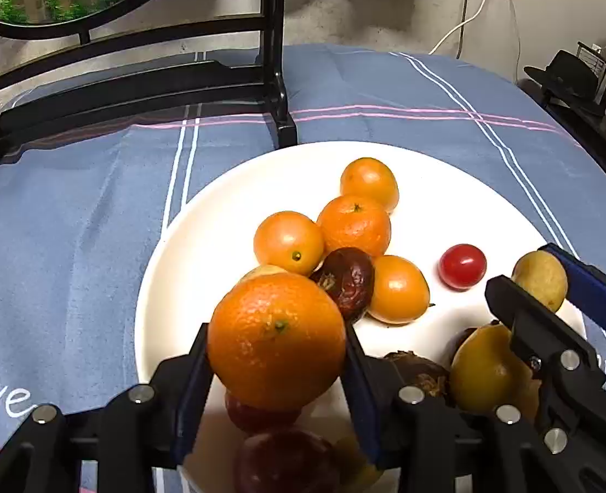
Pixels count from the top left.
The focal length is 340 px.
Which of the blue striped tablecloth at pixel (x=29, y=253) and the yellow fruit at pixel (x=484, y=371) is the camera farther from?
The blue striped tablecloth lies farther out.
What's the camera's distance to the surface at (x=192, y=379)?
About 8.3cm.
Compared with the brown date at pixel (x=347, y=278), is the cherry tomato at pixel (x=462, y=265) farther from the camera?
yes
